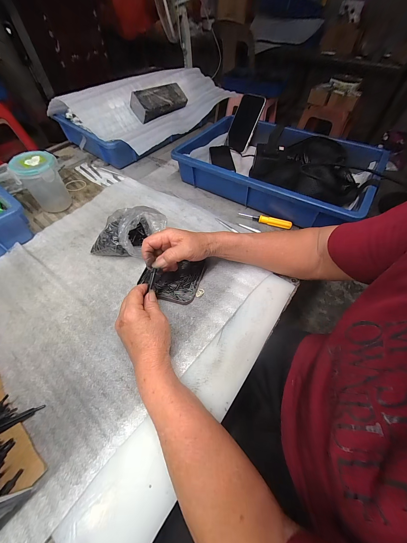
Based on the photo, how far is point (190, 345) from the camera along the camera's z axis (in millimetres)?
300

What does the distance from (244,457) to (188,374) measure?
106 millimetres

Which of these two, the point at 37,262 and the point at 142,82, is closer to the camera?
the point at 37,262

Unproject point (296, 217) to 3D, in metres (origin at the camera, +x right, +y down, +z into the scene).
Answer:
(0.193, -0.111, 0.437)

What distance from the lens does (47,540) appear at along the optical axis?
0.200 m

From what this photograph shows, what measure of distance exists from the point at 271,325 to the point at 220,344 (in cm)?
8.5

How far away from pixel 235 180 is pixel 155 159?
313 millimetres

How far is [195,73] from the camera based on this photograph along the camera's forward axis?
2.267 ft

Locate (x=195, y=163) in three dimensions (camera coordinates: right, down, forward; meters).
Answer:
(-0.019, -0.241, 0.471)

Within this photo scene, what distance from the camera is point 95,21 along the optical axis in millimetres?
1739

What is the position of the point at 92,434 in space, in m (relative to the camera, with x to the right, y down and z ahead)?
(-0.129, 0.190, 0.245)

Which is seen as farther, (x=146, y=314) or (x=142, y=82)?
(x=142, y=82)

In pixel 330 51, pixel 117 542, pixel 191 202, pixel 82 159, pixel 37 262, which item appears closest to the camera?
pixel 117 542

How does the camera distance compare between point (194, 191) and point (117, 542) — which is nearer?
point (117, 542)

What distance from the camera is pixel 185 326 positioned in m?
0.324

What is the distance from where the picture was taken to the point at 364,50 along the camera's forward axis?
1283 mm

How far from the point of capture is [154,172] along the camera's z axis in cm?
58.3

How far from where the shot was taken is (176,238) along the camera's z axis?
308 mm

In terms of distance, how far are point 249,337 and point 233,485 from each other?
161 millimetres

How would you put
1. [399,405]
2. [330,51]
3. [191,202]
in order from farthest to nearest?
[330,51] → [191,202] → [399,405]

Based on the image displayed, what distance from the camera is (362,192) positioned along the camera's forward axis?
0.432 meters

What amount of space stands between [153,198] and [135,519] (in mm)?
511

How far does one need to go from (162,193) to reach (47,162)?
0.229 metres
